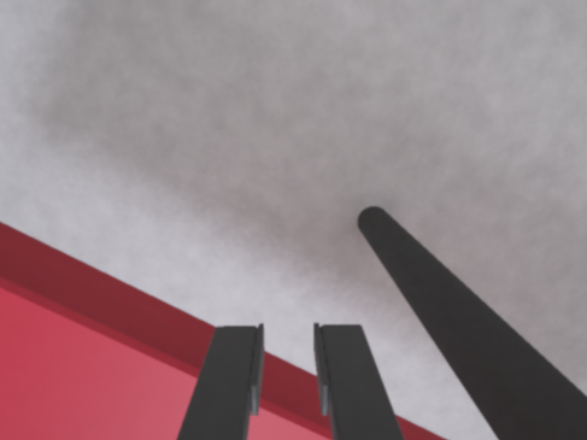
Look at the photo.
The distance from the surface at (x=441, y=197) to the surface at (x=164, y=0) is 87.3cm.
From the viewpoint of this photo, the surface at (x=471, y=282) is 106.0cm away.
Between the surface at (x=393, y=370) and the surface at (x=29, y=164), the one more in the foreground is the surface at (x=29, y=164).
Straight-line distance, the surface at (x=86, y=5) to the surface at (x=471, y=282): 126.9cm.
